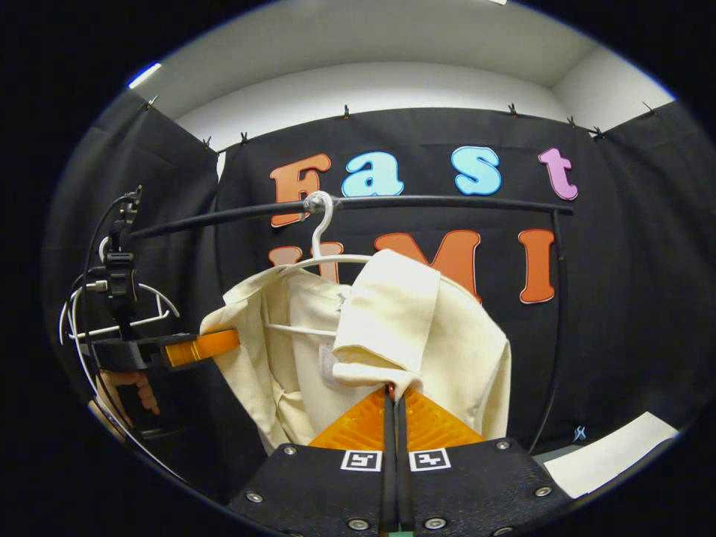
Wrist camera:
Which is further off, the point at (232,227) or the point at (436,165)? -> The point at (232,227).
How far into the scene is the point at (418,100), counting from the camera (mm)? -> Roughly 984 millimeters.
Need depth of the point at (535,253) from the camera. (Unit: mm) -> Roughly 749 millimeters.
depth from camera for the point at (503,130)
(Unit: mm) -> Roughly 819 millimeters.
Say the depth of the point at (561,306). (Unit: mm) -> Roughly 340 millimeters.
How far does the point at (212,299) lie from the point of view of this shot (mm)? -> Roughly 980 millimeters.
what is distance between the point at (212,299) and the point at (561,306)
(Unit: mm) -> Roughly 1280 millimeters.
